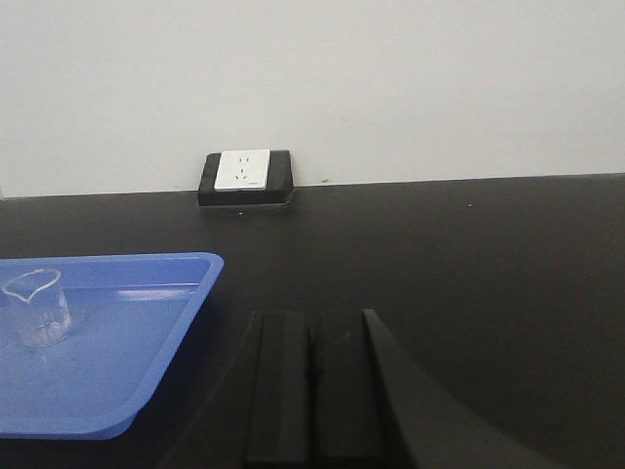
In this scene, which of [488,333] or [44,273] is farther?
[44,273]

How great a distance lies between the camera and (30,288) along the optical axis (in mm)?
446

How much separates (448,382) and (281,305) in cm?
18.4

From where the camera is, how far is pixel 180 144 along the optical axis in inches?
33.92

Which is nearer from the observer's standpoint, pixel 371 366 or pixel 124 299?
pixel 371 366

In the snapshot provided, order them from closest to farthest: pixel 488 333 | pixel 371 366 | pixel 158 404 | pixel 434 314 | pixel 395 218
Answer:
pixel 371 366
pixel 158 404
pixel 488 333
pixel 434 314
pixel 395 218

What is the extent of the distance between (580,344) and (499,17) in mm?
535

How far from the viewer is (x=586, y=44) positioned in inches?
29.02

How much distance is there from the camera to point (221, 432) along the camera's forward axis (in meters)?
0.07

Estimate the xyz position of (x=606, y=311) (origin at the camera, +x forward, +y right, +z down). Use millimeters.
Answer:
(437, 263, 83)

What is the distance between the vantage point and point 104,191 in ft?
2.98

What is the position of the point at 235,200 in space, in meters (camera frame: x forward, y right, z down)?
(0.790, -0.127, -0.030)

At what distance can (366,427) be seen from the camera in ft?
0.27

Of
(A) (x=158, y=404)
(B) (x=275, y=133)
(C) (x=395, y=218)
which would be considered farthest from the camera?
(B) (x=275, y=133)

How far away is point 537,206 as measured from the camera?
68.0 cm

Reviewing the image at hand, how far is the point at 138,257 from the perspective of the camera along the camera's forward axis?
0.55 m

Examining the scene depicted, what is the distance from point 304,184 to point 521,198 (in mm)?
358

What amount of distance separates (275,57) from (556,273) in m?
0.53

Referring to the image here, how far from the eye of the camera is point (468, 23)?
0.74 metres

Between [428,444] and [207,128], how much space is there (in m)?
0.83

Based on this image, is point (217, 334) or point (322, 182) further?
point (322, 182)

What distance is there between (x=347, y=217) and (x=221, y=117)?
303 millimetres

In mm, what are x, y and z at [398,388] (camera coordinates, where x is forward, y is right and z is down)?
(84, 15, 29)
